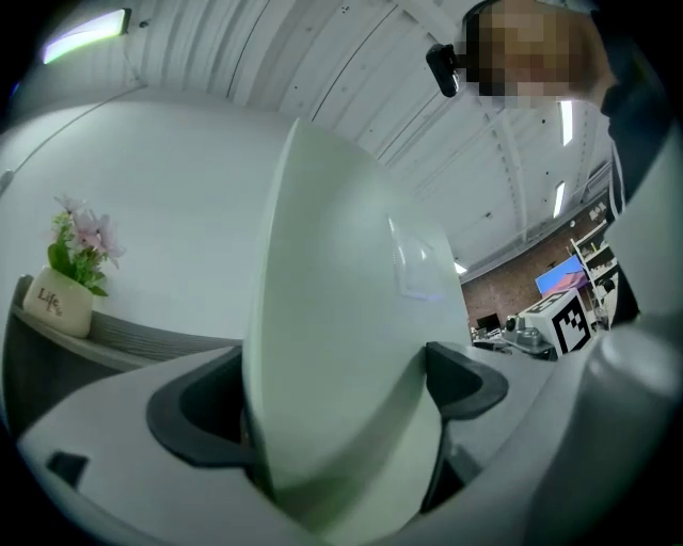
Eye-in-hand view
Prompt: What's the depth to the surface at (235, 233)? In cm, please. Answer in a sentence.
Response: That's 36.4 centimetres.

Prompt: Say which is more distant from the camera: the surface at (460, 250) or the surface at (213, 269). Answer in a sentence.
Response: The surface at (460, 250) is the farther one.

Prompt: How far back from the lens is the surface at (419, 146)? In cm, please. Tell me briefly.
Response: Around 147.8 centimetres.

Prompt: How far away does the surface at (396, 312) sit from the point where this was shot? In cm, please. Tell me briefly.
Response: Approximately 11.2 centimetres.

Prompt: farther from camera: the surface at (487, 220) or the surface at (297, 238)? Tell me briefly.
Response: Probably the surface at (487, 220).

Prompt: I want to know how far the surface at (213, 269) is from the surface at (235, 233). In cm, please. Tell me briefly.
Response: Close to 11.6 centimetres.

